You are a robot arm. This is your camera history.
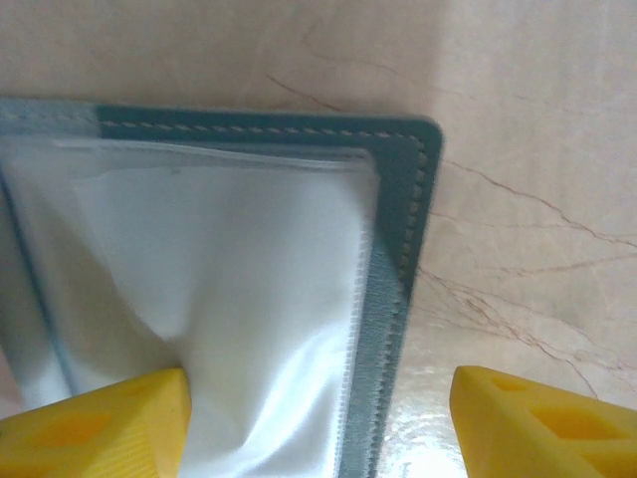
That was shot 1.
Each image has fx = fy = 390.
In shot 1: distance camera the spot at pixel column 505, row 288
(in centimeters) 9.7
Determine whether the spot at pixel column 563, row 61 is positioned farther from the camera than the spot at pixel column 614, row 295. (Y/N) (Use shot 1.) N.
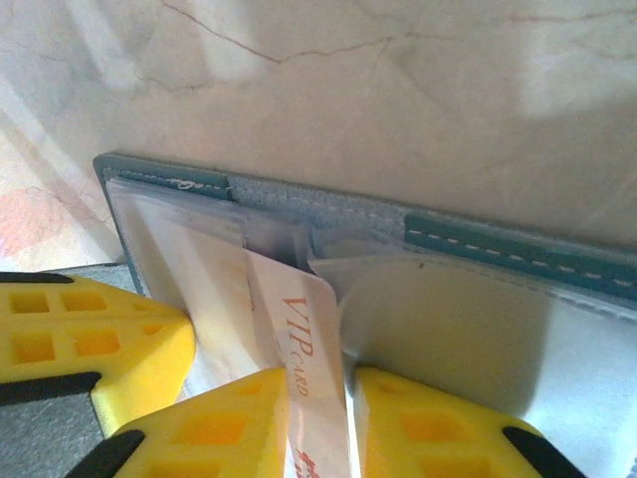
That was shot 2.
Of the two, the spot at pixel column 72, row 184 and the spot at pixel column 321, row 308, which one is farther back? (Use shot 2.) spot at pixel column 72, row 184
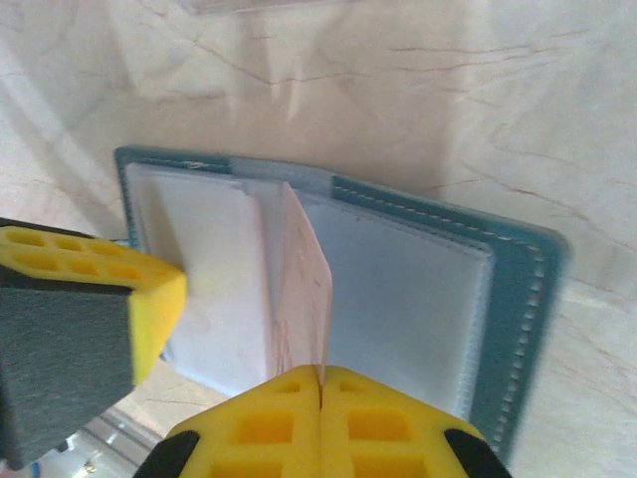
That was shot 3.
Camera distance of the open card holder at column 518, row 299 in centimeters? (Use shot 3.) 9.8
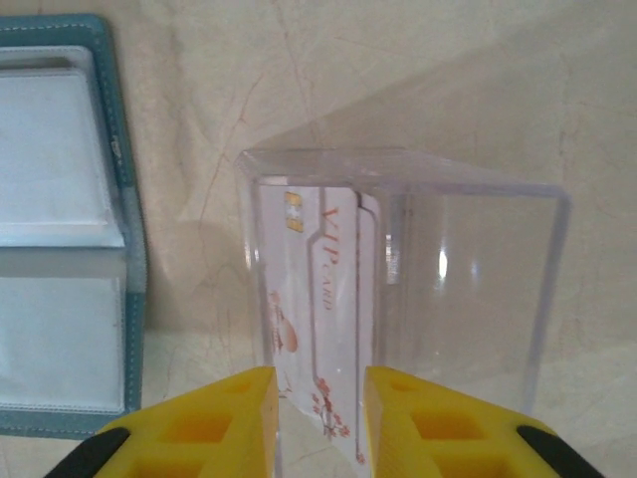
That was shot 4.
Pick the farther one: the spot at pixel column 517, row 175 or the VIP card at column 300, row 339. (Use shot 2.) VIP card at column 300, row 339
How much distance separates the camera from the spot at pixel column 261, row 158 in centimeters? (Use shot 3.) 12.4
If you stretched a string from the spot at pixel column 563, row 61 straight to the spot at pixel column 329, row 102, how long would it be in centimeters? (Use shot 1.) 4.5
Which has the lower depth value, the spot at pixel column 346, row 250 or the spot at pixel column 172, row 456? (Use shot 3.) spot at pixel column 172, row 456
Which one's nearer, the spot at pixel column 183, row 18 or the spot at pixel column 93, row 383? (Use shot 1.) spot at pixel column 183, row 18
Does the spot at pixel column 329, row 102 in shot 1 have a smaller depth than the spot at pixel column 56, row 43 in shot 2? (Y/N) Y.
